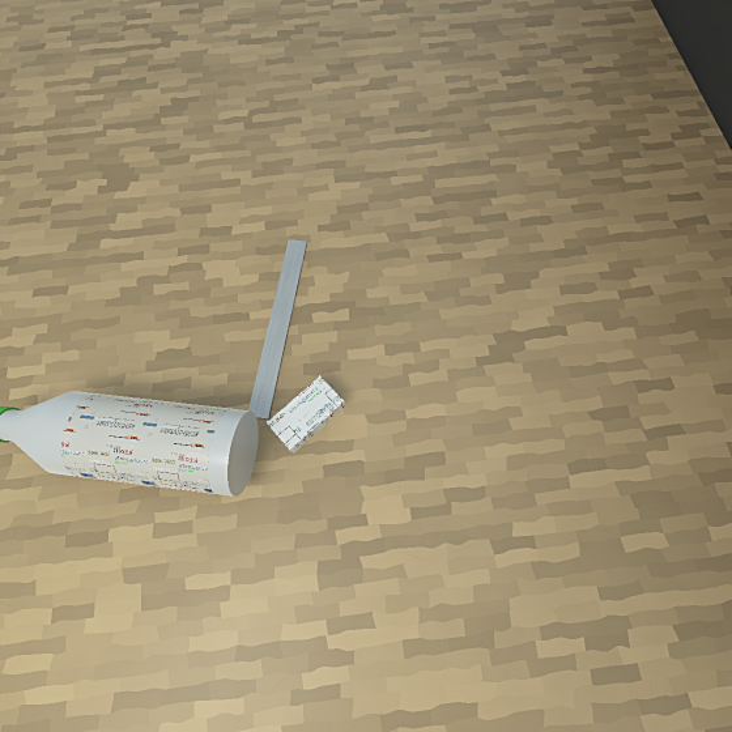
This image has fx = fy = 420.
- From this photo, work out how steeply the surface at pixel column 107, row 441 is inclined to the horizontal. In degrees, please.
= 12
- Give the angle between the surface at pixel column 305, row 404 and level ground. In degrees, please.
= 0
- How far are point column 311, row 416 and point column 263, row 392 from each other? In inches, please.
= 2.3
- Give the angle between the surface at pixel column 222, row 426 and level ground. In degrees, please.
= 25
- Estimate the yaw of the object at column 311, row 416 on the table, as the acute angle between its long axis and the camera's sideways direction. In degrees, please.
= 43
